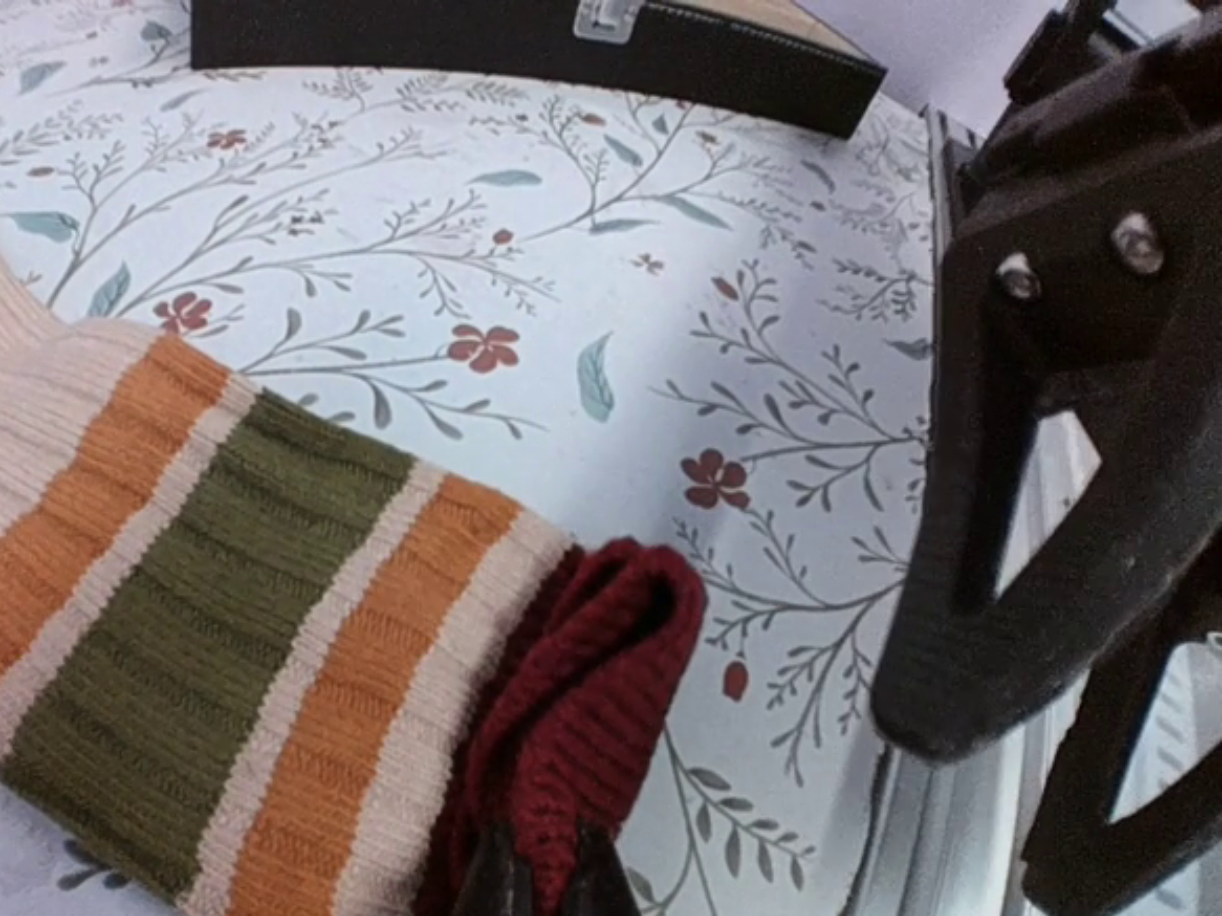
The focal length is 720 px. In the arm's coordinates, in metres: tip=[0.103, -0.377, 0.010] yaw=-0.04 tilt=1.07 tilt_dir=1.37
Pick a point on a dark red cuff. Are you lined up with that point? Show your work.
Dark red cuff: pixel (585, 669)
Where the gripper would land if it went straight down: (524, 863)
Error right in the image ≈ 0.002 m
Error up in the image ≈ 0.026 m
Image right, in the arm's axes = (cos(yaw), sin(yaw)) = (cos(-0.04), sin(-0.04)) = (0.999, -0.040)
Image up, in the arm's axes = (-sin(yaw), cos(yaw)) = (0.040, 0.999)
Move = error right × image right + error up × image up = 0.002 × (0.999, -0.040) + 0.026 × (0.040, 0.999) = (0.003, 0.026) m
New position = tip + move = (0.103, -0.377) + (0.003, 0.026) = (0.106, -0.351) m
Distance to move = √(0.003² + 0.026²) = 0.026 m
Lined up (within 0.02 m)? 0.026 ≥ 0.02, so no
